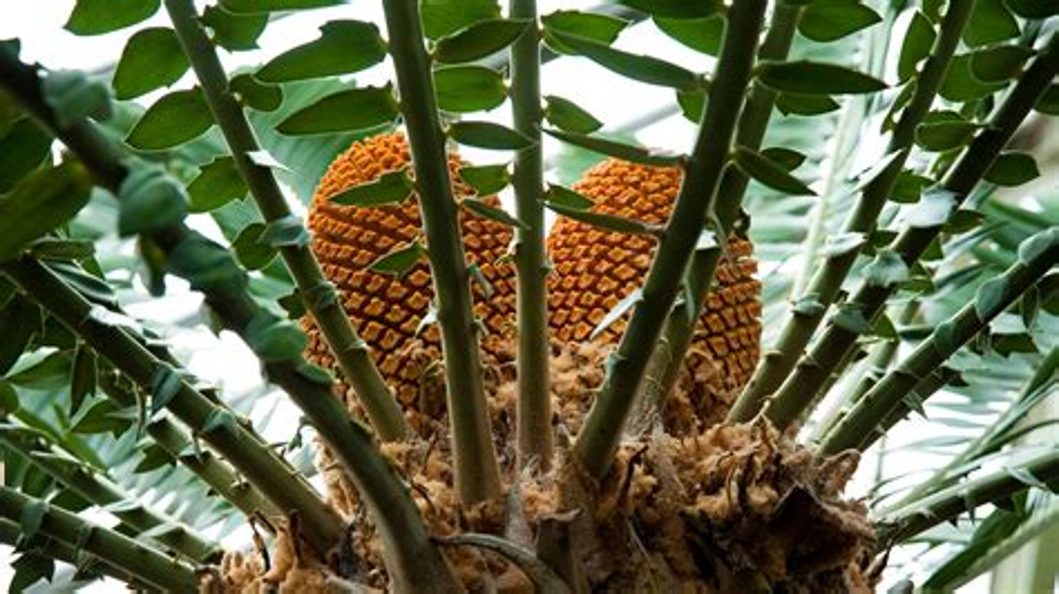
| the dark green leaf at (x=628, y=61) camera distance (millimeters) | 2272 |
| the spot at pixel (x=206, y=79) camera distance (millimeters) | 2416 |
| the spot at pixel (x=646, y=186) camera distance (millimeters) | 2860 |
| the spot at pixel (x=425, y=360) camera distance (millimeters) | 2720 |
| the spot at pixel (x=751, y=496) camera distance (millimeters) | 2489 |
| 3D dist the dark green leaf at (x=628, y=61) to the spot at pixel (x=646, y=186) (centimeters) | 59.7 |
